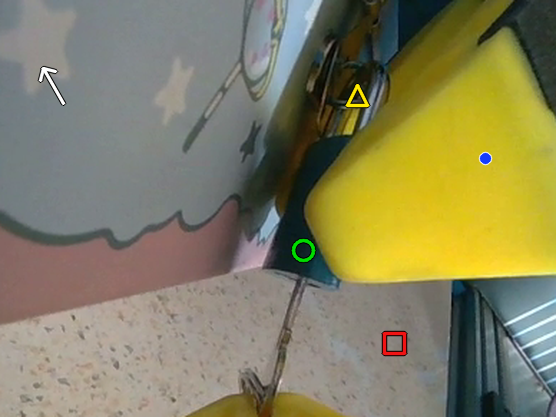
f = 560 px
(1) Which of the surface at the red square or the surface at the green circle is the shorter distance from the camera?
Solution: surface at the green circle
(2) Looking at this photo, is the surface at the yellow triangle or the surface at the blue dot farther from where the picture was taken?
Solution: surface at the yellow triangle
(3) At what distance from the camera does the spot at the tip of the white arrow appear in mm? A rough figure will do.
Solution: 39
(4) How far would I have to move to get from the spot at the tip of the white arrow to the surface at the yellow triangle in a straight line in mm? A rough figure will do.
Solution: 73
